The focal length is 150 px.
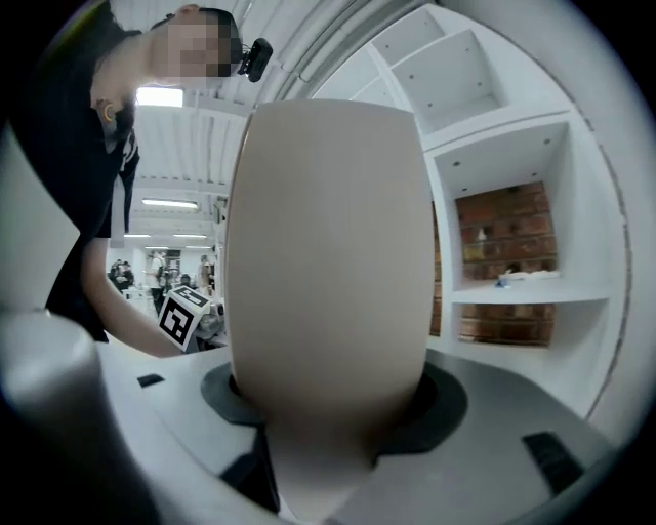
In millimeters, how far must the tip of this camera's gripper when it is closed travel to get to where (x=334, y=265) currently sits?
77

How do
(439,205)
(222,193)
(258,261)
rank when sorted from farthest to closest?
(222,193)
(439,205)
(258,261)

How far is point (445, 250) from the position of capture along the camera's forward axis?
0.21 m

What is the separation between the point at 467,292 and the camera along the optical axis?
183 millimetres

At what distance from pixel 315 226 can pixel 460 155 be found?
0.32 metres

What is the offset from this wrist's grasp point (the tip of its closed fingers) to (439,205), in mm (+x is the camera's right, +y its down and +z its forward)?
(181, -148, 106)

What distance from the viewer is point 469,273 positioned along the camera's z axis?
38.2 cm

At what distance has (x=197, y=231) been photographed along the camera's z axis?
11.388 feet

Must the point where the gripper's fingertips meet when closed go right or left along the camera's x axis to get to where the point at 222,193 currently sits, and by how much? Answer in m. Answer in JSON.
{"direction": "left", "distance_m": 2.170}

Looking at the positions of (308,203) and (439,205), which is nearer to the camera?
(308,203)

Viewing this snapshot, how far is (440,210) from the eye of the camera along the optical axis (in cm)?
21.2

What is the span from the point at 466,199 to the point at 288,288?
1.920ft

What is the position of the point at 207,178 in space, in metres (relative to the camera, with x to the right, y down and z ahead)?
(-2.362, -1.626, 2.263)

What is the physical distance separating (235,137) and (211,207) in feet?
8.45

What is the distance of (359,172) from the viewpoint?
2.03 inches

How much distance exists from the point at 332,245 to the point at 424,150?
0.31 m

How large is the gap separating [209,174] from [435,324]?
3597 millimetres

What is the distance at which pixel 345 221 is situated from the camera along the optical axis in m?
0.05

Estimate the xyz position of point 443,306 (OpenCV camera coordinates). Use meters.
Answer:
(0.174, 0.065, 0.207)

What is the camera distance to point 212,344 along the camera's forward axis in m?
0.17

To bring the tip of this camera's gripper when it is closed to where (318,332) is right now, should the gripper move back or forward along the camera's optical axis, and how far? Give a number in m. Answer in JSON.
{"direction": "back", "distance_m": 0.055}

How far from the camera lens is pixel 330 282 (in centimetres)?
5.1

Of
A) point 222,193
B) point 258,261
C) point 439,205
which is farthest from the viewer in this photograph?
point 222,193

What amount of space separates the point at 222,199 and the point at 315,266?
421.4 cm

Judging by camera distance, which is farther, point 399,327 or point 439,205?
point 439,205

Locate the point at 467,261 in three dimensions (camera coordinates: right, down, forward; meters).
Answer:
(0.419, -0.007, 0.387)

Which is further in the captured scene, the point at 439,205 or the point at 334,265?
the point at 439,205
